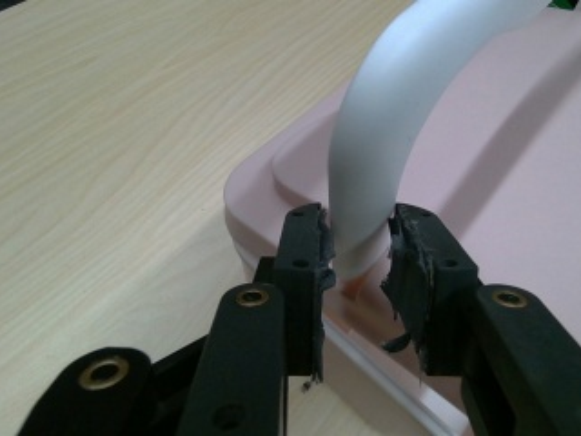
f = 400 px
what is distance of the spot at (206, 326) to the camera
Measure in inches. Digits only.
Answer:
11.4
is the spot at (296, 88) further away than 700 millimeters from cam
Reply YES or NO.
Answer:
NO
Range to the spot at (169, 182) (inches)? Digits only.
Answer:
13.5
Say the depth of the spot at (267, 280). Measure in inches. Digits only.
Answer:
3.3
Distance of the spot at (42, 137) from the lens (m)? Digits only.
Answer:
0.359
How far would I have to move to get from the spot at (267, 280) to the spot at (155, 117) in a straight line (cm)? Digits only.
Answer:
33.2
